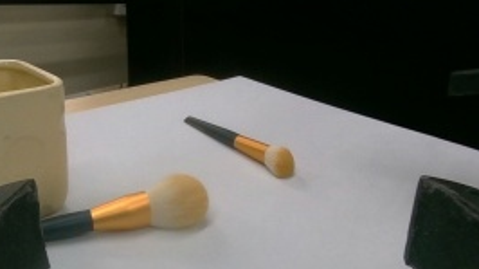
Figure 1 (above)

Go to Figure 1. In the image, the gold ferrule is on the left.
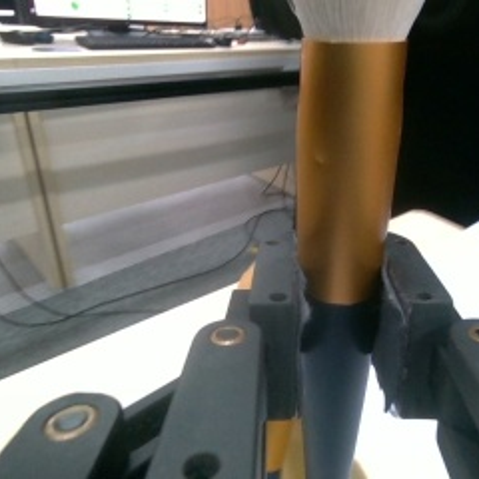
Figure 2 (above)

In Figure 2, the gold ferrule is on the right.
